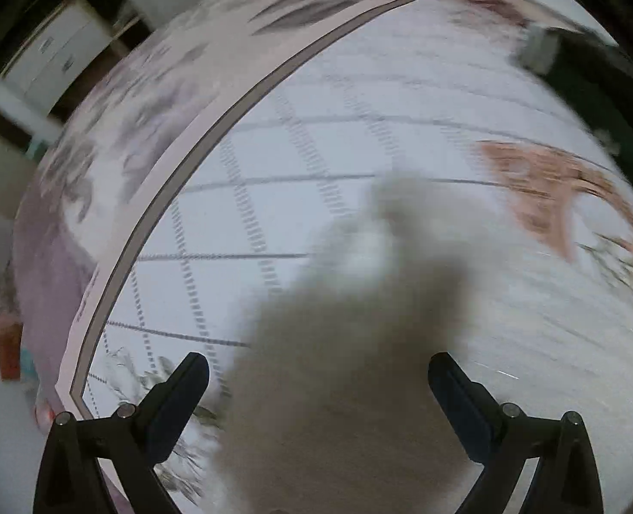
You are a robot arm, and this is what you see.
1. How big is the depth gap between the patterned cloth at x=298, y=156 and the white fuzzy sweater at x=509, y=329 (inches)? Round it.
2
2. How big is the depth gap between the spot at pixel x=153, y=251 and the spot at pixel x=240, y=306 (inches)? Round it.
1
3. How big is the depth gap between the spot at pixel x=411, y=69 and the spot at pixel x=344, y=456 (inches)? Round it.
3
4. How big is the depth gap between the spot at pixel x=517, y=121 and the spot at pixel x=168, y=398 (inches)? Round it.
4
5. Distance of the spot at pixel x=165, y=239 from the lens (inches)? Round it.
7
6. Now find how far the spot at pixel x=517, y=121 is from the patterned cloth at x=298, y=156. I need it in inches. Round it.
8
